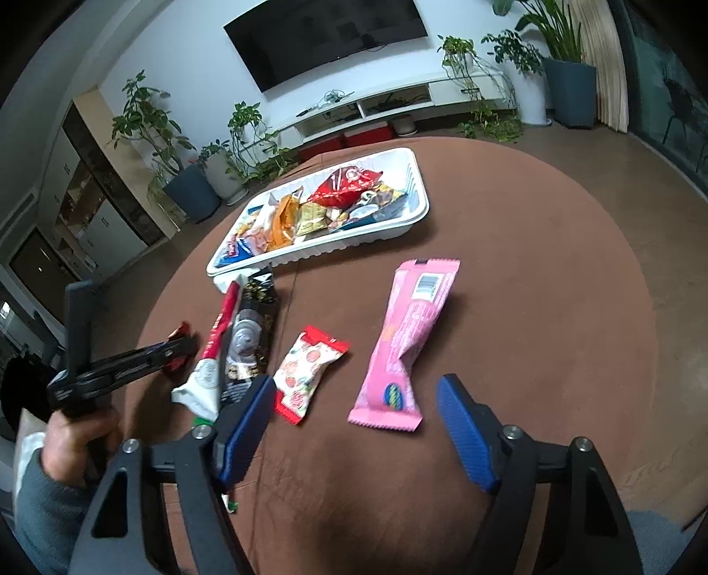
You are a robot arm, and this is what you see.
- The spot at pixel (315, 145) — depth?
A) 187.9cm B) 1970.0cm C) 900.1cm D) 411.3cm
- A) 187.9cm
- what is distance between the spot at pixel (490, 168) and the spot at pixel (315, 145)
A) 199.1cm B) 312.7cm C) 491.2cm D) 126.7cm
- A) 199.1cm
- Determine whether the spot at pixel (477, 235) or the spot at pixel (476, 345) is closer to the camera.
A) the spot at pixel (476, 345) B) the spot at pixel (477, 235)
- A) the spot at pixel (476, 345)
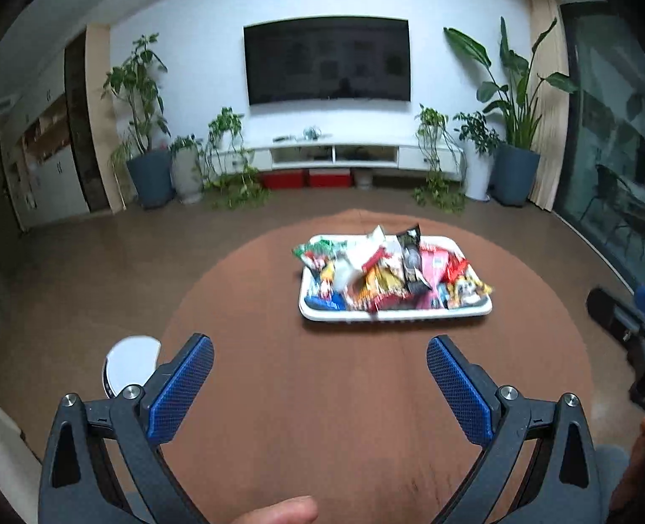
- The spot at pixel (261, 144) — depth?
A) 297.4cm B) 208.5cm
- B) 208.5cm
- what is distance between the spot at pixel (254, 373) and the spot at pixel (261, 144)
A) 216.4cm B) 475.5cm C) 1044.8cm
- A) 216.4cm
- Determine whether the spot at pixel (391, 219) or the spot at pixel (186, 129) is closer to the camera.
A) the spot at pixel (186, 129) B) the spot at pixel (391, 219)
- B) the spot at pixel (391, 219)
